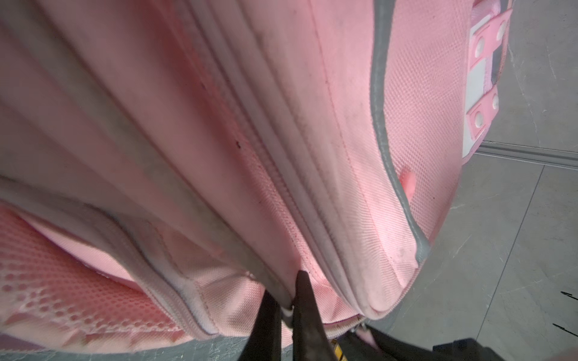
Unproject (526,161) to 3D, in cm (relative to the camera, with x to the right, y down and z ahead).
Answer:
(76.6, -2.9, 64.9)

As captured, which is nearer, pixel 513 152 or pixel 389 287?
pixel 389 287

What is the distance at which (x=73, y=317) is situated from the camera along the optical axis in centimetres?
7.7

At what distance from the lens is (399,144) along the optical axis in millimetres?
98

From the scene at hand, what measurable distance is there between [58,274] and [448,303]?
2.974ft

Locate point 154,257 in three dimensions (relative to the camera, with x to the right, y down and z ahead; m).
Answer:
(-0.058, 0.034, 0.087)

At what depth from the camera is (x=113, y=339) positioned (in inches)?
3.63

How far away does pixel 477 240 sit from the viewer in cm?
66.0

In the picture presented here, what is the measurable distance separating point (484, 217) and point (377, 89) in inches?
34.36

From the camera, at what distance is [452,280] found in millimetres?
662

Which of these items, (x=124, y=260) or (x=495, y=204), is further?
(x=495, y=204)

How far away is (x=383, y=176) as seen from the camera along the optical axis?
9.0 centimetres

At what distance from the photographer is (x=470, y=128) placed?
0.170 m

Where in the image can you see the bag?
[218,124]

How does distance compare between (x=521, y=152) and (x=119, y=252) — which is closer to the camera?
(x=119, y=252)

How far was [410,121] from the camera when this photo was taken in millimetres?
95

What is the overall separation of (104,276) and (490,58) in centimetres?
27.8

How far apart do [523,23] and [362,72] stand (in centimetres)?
57.0
